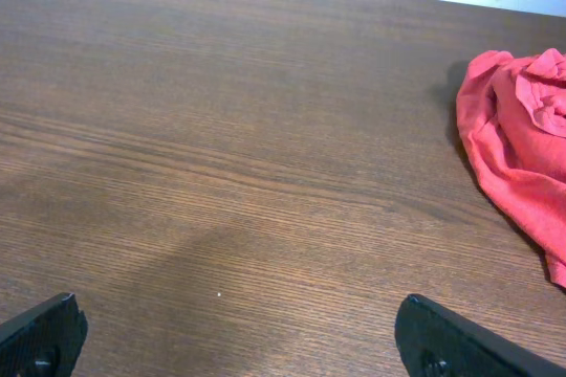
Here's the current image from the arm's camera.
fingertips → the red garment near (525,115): 29.6 centimetres
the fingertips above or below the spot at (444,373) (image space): above
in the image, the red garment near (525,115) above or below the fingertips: above
